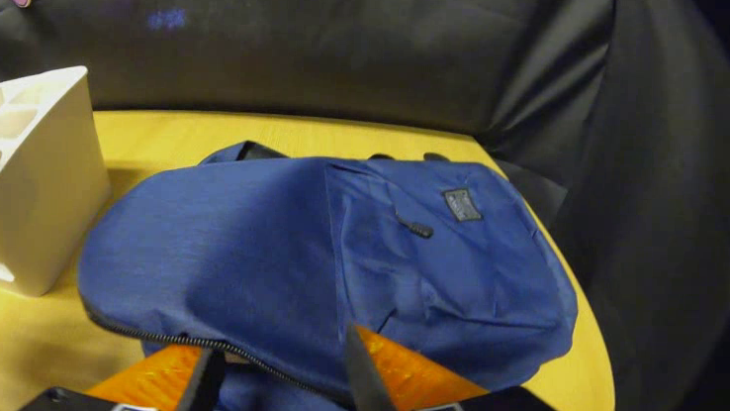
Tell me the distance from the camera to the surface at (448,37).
around 0.487 m

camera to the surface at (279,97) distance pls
around 0.538 m

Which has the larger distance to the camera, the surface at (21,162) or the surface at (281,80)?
the surface at (281,80)

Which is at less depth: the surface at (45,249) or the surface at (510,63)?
the surface at (45,249)

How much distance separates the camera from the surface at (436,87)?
around 0.564 m

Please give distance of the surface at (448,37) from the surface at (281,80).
around 0.323 m

